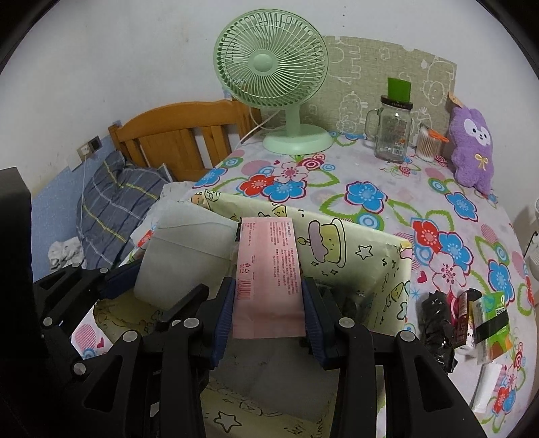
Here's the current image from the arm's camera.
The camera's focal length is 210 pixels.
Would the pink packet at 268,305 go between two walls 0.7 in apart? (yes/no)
no
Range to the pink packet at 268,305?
about 0.108 m
